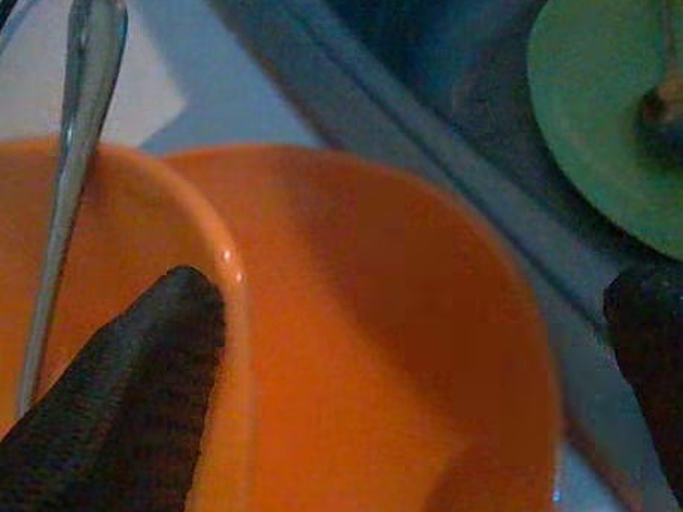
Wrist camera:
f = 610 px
- Would you say the spot at pixel (x=170, y=421) is behind the spot at pixel (x=104, y=218), depth-wise, from the camera's view?
= no
- Would you say the spot at pixel (x=351, y=79) is behind the spot at pixel (x=23, y=383), depth-wise, from the camera's view?
= yes
- Would you say the spot at pixel (x=581, y=43) is behind the spot at pixel (x=243, y=323), depth-wise, from the camera's view?
= yes
- Estimate depth: the spot at pixel (x=423, y=447). Report lengths in inches. No need to be exact. Number only.
= 5
- Distance of the spot at pixel (x=243, y=323) relative to the spot at pixel (x=104, y=218) (inches)? No need to be exact. Number only.
= 2
